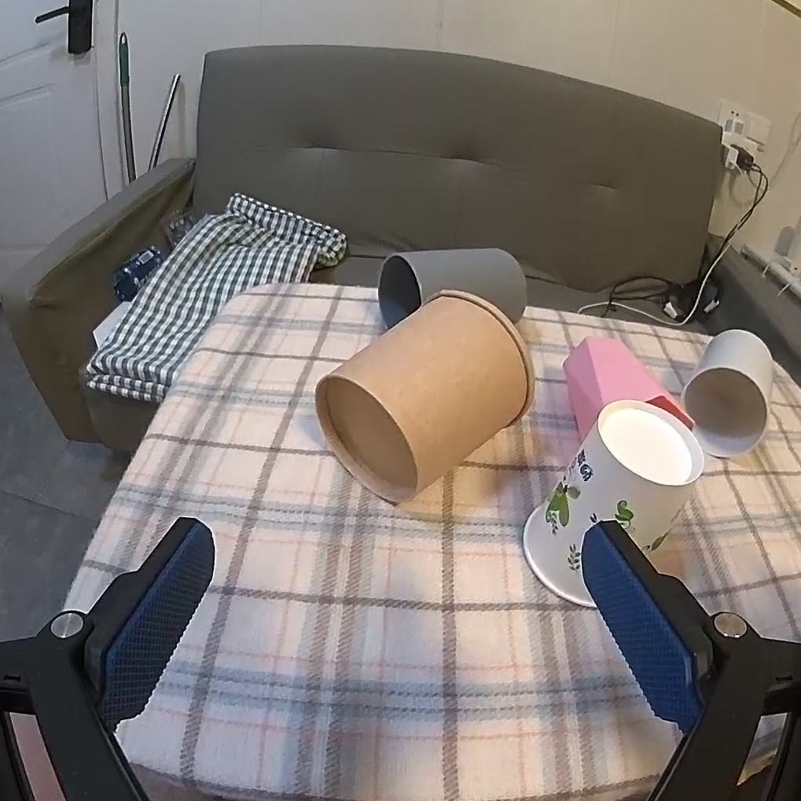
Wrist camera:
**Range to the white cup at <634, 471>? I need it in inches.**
Maybe 6.6 in.

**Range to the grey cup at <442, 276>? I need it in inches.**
Maybe 12.9 in.

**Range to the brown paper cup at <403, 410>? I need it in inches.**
Maybe 8.1 in.

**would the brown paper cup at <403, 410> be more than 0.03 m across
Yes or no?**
Yes

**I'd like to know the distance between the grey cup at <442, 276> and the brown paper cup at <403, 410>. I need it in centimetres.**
15.4 cm or so.

